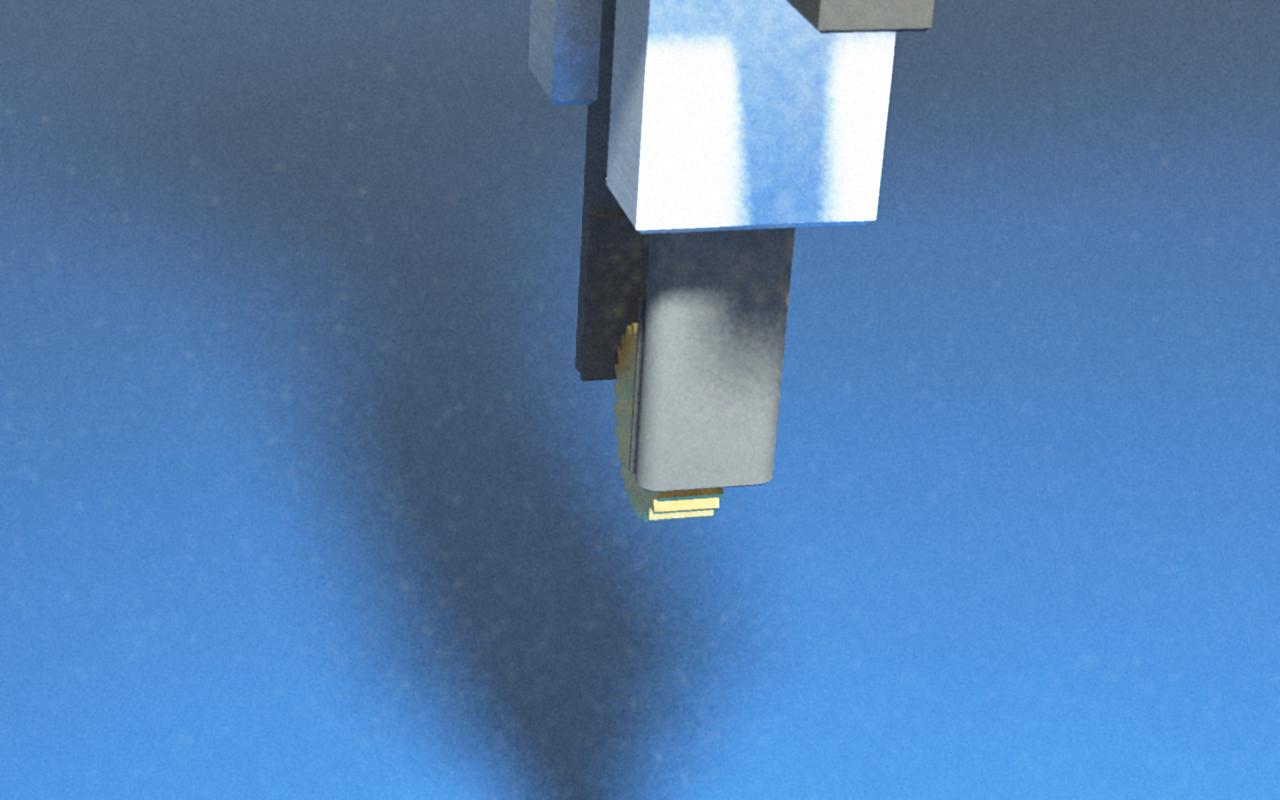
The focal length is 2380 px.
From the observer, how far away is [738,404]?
325 millimetres

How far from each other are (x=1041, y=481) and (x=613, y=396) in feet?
0.482

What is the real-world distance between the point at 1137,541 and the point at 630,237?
29.6cm

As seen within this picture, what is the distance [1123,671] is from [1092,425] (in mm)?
175

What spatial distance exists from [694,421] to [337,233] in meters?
0.644

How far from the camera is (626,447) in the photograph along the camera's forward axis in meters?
0.355

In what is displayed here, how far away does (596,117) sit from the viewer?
343 millimetres

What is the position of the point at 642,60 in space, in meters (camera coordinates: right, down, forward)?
(0.000, -0.041, 0.290)

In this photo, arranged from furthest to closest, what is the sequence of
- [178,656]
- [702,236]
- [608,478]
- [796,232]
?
[796,232] → [608,478] → [178,656] → [702,236]

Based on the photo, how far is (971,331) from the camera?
0.796 metres

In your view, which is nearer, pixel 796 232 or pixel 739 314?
pixel 739 314

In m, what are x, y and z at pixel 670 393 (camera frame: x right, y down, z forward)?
(0.004, -0.001, 0.322)

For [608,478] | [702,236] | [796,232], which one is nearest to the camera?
[702,236]

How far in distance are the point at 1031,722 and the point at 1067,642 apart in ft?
0.146

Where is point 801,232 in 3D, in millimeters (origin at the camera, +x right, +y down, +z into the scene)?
(63, -66, 934)

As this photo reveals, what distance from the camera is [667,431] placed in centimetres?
32.4

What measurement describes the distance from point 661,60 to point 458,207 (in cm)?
70.7

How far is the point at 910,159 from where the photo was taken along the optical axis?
1058 millimetres

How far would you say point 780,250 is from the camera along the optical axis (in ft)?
1.038

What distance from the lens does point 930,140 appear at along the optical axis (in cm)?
109.7

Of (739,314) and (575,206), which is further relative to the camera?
(575,206)

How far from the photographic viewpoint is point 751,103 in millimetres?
294
